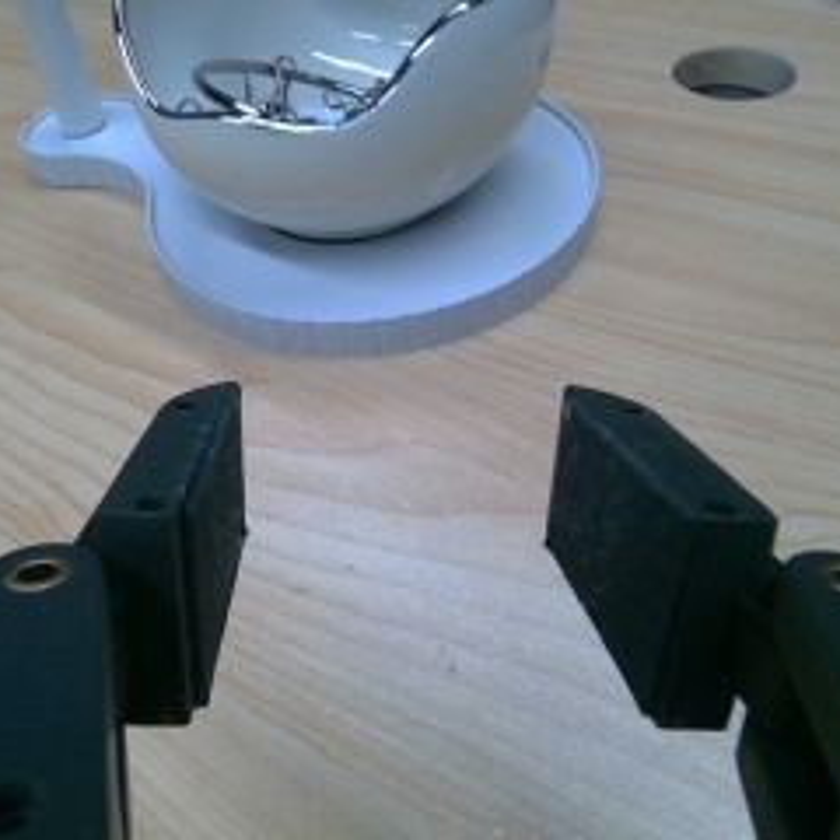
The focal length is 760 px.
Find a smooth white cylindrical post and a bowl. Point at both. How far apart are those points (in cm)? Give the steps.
Smooth white cylindrical post: pixel (64, 85), depth ≈ 32.4 cm
Bowl: pixel (407, 78), depth ≈ 19.4 cm
Gap in the image plane ≈ 14.6 cm
Depth gap = 32.4 - 19.4 = 13.0 cm
Straight-line distance = √(gap in the image plane² + depth gap²) = √(14.6² + 13.0²) = 19.5 cm
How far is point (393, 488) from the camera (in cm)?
20.8
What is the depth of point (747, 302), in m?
0.236
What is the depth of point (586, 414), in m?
0.094
